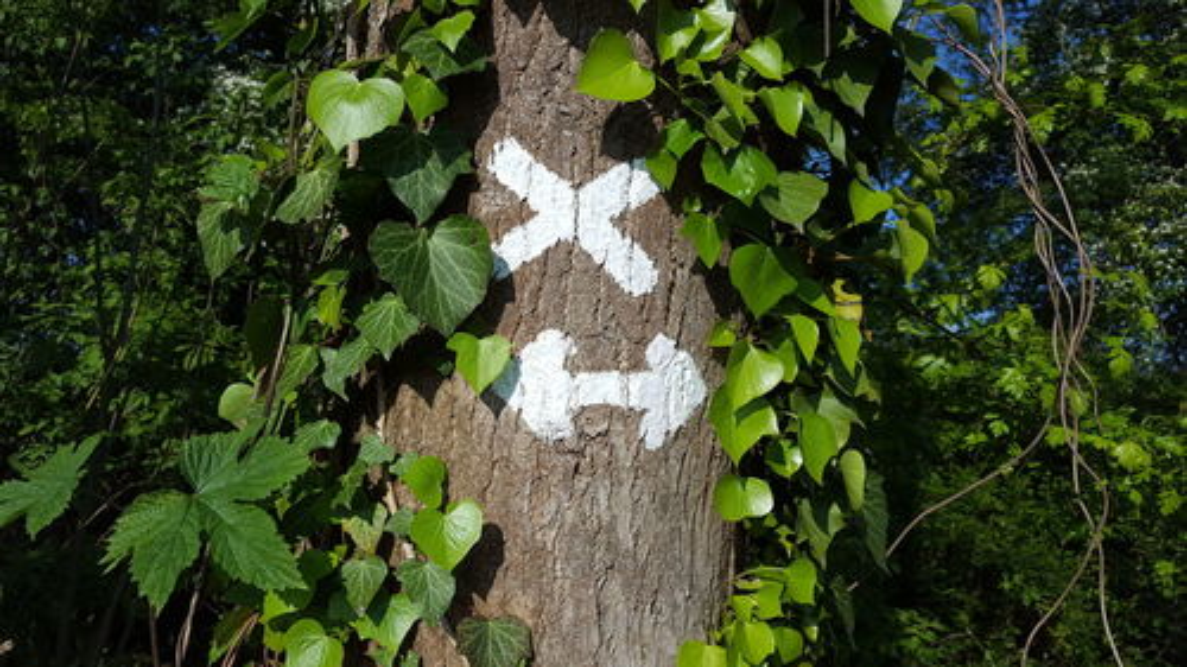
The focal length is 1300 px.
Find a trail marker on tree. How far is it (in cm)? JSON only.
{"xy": [608, 388], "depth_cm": 82.9}
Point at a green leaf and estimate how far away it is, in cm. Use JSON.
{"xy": [435, 267], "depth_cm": 81.9}
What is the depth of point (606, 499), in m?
0.83
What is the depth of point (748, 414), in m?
0.85
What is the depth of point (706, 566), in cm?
86.1
